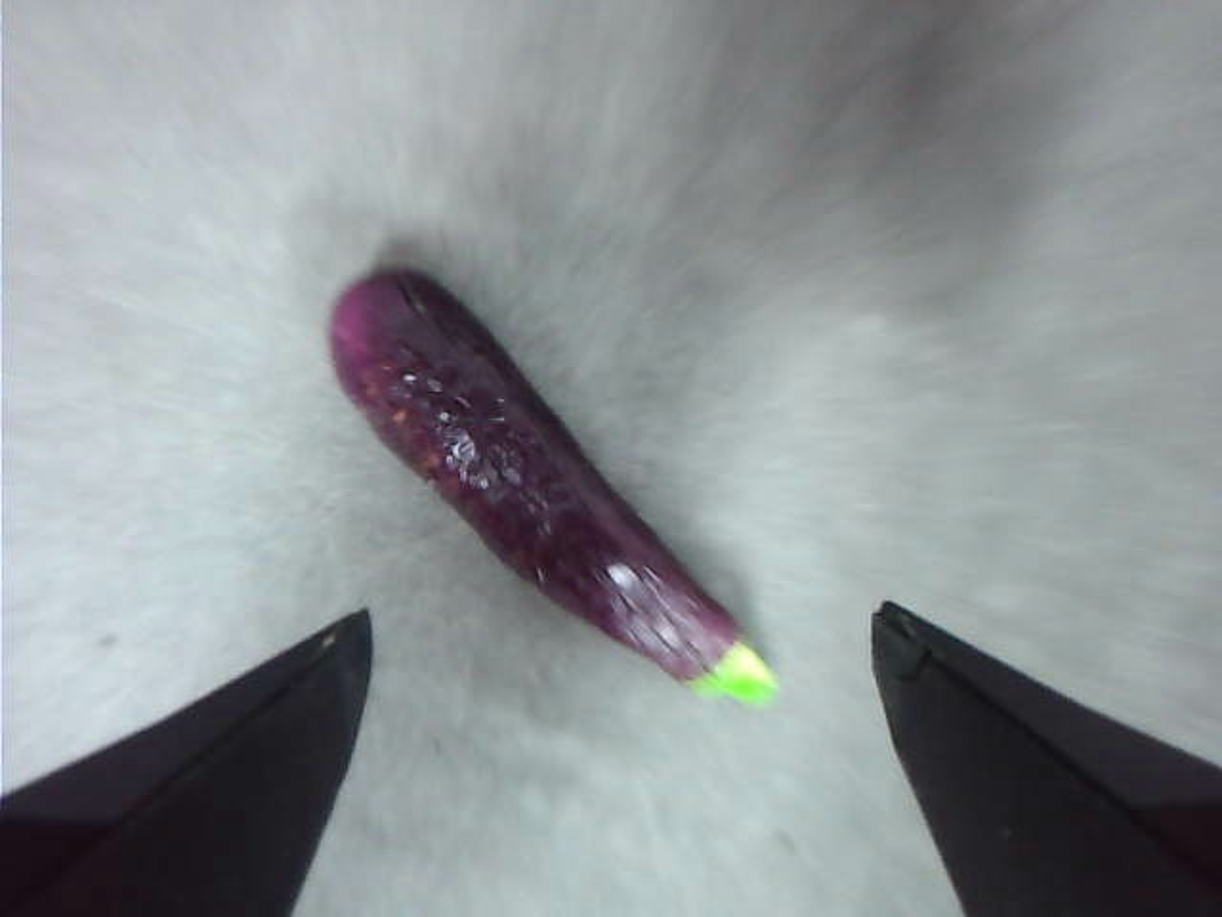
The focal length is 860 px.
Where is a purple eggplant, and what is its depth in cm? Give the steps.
Position in the image: (524, 495)
Opposite edges: (351, 287), (692, 686)
Size in the image = √((692 − 351)² + (686 − 287)²) = 525 px
Real size ≈ 15.6 cm
Distance from the camera = focal length × real size ÷ size in the image = 860 × 15.6 ÷ 525 = 25.6 cm
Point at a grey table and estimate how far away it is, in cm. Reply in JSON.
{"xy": [993, 285], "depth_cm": 28.3}
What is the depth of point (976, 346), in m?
0.284
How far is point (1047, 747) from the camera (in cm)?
8.9
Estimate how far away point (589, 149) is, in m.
0.267
